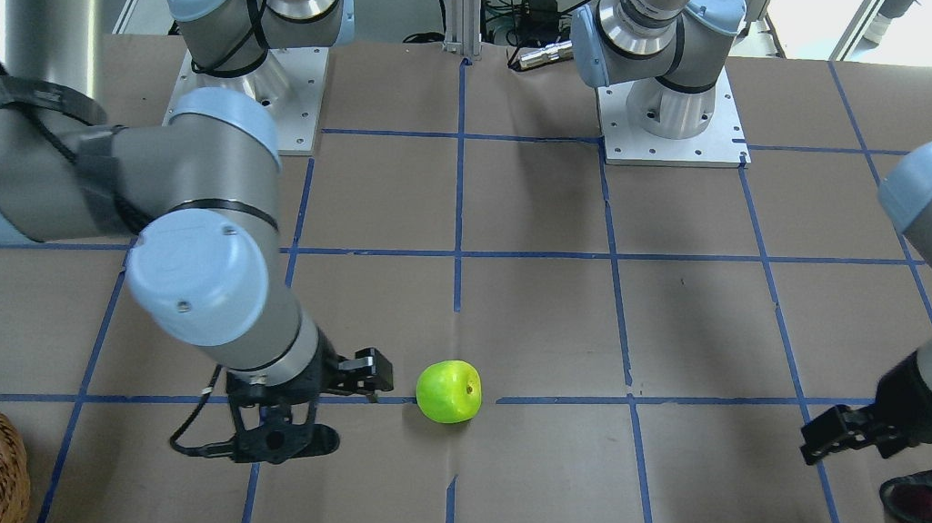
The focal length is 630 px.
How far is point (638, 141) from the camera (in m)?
1.090
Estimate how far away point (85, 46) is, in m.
0.475
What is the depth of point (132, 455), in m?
0.799
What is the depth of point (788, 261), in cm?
98.8
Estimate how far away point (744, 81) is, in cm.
119.5
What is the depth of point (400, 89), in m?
1.145
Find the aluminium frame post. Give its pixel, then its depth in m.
(463, 35), 1.160 m
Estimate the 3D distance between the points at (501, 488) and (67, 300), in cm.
66.9
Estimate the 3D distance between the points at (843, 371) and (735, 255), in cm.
23.0
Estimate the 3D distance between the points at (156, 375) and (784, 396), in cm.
85.4
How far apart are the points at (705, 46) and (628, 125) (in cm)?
19.2
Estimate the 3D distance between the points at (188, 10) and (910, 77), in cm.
127.1
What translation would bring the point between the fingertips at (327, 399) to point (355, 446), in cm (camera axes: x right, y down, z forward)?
-0.3, 8.0, 13.6
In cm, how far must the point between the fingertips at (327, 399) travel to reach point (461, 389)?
17.5
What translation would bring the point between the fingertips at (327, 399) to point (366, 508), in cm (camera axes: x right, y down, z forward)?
2.0, 14.7, 9.9
